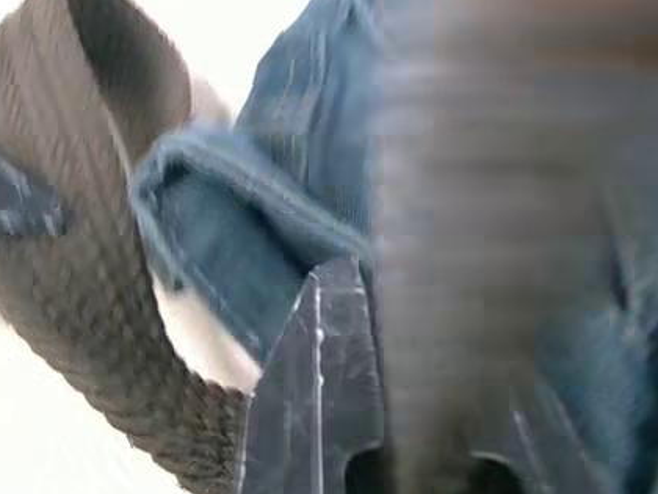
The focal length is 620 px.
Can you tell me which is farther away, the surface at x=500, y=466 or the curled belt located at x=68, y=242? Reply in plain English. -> Given the surface at x=500, y=466 and the curled belt located at x=68, y=242, the farther one from the lens is the curled belt located at x=68, y=242.
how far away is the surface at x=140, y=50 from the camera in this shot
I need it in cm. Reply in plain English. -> Relative to the camera, the surface at x=140, y=50 sits at a depth of 15.9 cm.
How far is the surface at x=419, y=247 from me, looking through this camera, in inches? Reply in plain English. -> Measured from the camera, the surface at x=419, y=247 is 4.3 in away.
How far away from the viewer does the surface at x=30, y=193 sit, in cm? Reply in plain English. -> The surface at x=30, y=193 appears at a camera distance of 12.0 cm.
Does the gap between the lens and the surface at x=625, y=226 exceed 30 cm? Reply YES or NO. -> NO
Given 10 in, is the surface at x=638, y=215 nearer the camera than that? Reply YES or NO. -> YES
